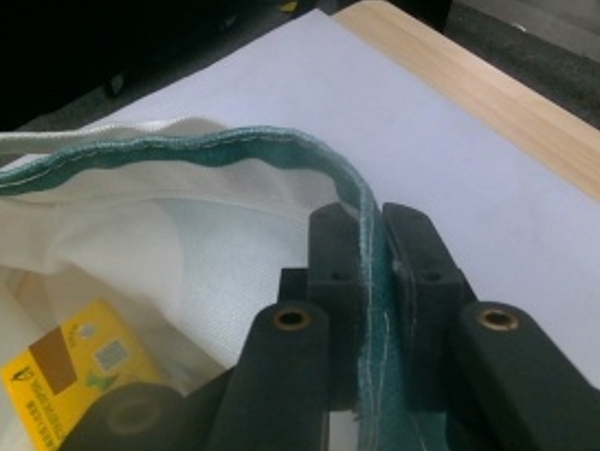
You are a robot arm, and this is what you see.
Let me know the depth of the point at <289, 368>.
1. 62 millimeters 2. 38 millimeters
1
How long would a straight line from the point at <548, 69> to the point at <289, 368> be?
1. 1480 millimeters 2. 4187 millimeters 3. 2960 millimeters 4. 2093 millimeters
1
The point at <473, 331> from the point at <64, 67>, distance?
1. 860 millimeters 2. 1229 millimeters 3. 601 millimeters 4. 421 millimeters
2
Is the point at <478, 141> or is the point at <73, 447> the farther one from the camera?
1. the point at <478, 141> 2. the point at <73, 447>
1
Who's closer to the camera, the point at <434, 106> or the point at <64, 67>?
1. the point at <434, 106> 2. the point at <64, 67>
1
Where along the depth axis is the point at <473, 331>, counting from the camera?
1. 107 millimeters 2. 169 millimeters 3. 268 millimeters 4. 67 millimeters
4
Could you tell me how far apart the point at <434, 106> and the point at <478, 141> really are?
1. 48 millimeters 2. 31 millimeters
1
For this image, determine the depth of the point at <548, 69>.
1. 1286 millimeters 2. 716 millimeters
1
